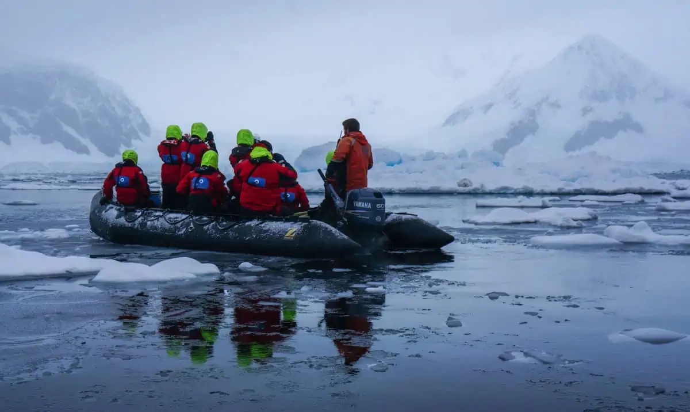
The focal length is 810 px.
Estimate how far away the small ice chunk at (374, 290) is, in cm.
647.7
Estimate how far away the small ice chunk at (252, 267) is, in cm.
795.7
